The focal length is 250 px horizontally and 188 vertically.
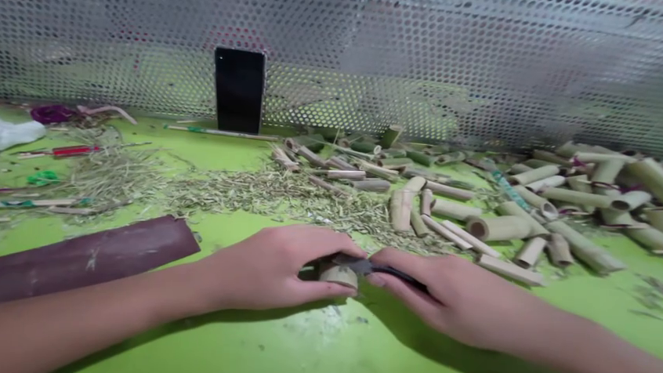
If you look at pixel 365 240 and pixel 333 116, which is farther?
pixel 333 116

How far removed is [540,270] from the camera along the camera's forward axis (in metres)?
0.323

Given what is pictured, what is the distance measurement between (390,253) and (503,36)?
40.8 cm

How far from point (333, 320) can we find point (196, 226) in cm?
18.7

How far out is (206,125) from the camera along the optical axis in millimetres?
435

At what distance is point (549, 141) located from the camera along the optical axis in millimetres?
567

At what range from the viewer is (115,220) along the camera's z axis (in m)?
0.238

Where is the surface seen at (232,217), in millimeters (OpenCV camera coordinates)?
(-118, 49, 282)

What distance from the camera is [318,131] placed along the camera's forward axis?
46.7 cm

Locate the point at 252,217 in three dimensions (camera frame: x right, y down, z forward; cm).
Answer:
(-9.6, 5.0, 29.1)

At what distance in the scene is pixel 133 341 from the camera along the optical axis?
152 mm

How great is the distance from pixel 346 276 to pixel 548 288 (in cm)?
24.1

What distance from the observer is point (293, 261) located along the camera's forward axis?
0.182 metres

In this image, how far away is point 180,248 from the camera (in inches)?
8.97

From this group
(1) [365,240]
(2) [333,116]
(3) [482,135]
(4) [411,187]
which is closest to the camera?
(1) [365,240]

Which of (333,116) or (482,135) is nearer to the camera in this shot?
(333,116)

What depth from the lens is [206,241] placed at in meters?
0.246

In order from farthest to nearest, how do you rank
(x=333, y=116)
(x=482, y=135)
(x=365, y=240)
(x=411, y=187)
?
1. (x=482, y=135)
2. (x=333, y=116)
3. (x=411, y=187)
4. (x=365, y=240)

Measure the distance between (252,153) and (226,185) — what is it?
0.352ft

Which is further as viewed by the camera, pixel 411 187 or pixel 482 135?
pixel 482 135

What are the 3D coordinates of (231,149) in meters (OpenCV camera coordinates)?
(-0.165, -0.082, 0.397)

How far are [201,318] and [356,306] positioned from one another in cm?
13.6

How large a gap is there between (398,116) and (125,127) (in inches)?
18.89
